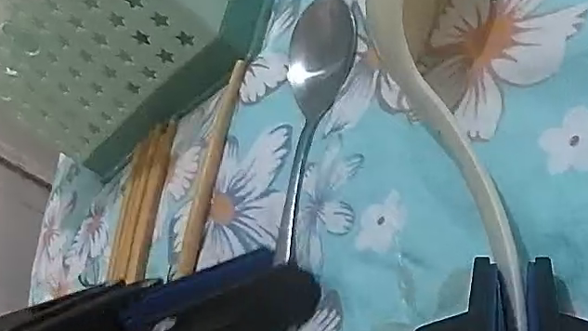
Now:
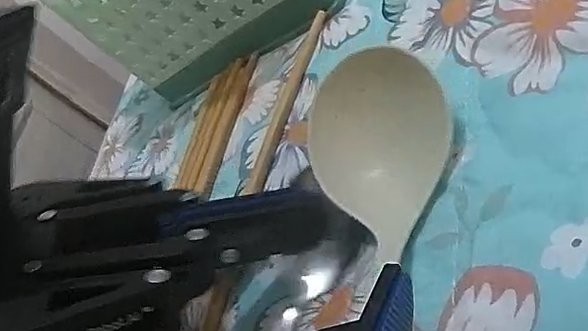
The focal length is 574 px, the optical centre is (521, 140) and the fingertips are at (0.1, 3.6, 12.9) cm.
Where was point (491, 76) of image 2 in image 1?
[421, 125]
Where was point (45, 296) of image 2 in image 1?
out of view
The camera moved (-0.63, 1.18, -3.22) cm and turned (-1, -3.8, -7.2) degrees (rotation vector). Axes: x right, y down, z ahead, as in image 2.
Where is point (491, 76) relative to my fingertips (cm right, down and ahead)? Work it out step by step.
Same point in image 1: (421, 125)
Lens distortion: small
Corrected for the turn = (421, 125) rotated by (1, 3.8, 7.2) degrees = (463, 105)
Shift in y = 105 − 76 = 29 px
Pixels from centre = 105 − 140 = -35 px
Depth = (focal length × move down − pixels from centre × move ahead) / shift = (574 × 1.18 − (-35) × (-3.22)) / 29 = (677.32 − 112.7) / 29 = 564.62 / 29 = 19.5 cm
Right of the camera = (x − centre x) × depth / focal length = (491 − 521) × 19.5 / 574 = -1.0 cm
Down from the camera = (y − centre y) × depth / focal length = (76 − 140) × 19.5 / 574 = -2.2 cm
From the fingertips = (right, down, depth) − fingertips = (-1.0, -2.2, 19.5) − (0.1, 3.6, 12.9) = (-1.1, -5.8, 6.6) cm
Between the fingers? no
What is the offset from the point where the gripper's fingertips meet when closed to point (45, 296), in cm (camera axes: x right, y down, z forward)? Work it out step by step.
Same point in image 1: out of view, so can't triangulate
Estimated depth ≈ 11.5 cm
Right of the camera ≈ -13.4 cm
Down from the camera ≈ 4.4 cm
From the fingertips = (right, down, depth) − fingertips = (-13.4, 4.4, 11.5) − (0.1, 3.6, 12.9) = (-13.5, 0.8, -1.4) cm
Between the fingers? no
